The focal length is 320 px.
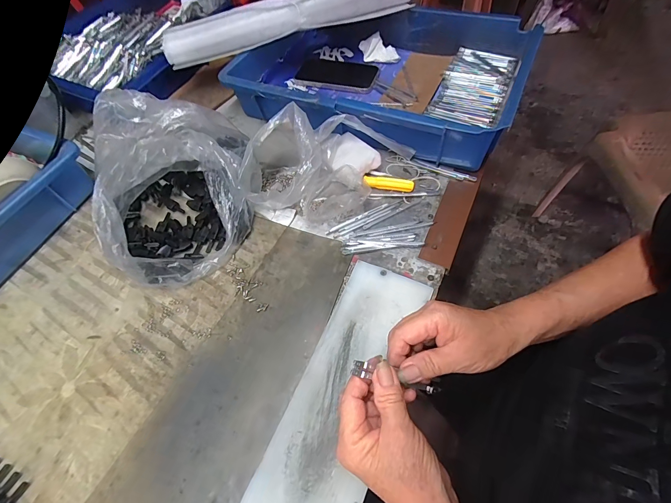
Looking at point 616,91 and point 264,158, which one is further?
point 616,91

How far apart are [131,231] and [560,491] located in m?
0.512

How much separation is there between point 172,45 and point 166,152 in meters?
0.199

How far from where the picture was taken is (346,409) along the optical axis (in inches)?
9.62

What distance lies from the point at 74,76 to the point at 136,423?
57.4cm

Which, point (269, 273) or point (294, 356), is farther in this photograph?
point (269, 273)

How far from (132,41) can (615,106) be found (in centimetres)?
164.6

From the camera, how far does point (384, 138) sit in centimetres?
44.8

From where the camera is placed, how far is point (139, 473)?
0.299 metres

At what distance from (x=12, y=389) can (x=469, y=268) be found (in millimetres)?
1053

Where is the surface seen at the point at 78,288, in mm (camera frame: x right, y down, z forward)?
(-325, 46, 408)

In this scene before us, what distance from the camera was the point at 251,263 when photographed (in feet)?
1.339

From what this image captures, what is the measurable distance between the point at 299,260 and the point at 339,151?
168mm

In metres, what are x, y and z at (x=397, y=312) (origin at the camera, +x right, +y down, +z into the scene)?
(0.067, 0.066, 0.349)

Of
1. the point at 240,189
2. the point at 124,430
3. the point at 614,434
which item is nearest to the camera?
the point at 614,434

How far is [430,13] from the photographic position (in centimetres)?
52.6

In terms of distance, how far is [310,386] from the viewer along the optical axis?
1.036 feet

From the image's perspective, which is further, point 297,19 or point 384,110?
point 297,19

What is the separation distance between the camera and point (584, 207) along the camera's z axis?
1077 millimetres

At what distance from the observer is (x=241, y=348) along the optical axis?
35.3 cm

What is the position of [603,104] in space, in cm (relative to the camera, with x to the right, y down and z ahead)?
(106.9, -58.3, 128.6)

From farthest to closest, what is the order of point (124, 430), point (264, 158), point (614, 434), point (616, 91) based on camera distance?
point (616, 91), point (264, 158), point (124, 430), point (614, 434)

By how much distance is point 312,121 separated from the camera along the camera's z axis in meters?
0.460
